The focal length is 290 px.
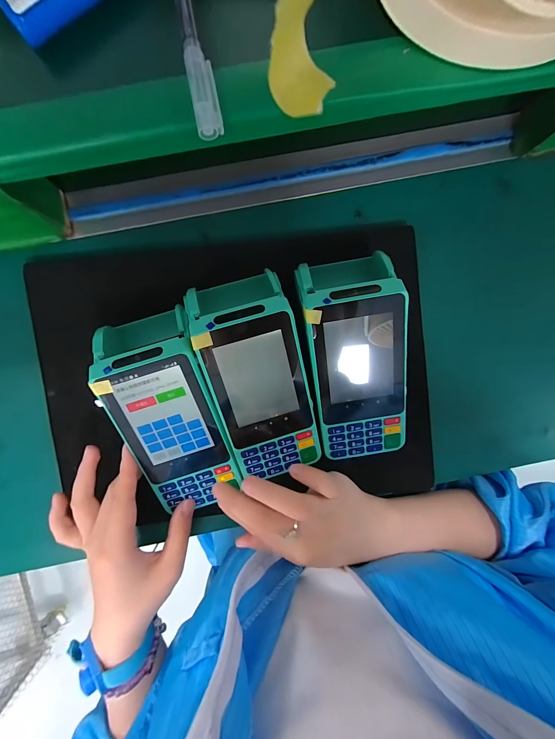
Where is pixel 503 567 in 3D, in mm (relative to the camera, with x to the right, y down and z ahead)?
(196, 172, 256)

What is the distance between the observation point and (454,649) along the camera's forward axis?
0.553 ft

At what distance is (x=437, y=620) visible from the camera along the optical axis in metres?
0.18

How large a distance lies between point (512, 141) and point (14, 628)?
1.52m

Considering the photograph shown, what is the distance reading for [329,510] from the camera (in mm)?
207

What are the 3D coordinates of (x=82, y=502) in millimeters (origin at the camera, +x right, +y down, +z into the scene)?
(-154, 105, 232)

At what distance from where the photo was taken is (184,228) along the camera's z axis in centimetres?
27.0

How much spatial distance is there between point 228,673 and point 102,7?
0.38 meters

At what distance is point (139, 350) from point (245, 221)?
5.98 inches

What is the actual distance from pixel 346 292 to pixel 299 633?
0.24 meters

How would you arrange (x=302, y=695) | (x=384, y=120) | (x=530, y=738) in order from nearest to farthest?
1. (x=530, y=738)
2. (x=302, y=695)
3. (x=384, y=120)

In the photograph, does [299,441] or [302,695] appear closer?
[302,695]

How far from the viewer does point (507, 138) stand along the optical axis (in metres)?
0.27

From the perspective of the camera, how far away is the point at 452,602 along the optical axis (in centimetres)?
18.7

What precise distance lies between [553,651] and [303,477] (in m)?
0.17

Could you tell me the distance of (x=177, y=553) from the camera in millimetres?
240

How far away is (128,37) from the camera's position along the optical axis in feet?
0.56

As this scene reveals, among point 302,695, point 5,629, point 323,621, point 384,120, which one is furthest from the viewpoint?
point 5,629

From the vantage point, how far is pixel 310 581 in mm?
246

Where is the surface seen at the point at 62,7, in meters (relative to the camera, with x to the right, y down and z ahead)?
(-0.108, -0.182, 0.148)

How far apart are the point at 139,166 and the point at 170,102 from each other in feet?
0.44

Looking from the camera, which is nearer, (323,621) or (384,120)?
(323,621)
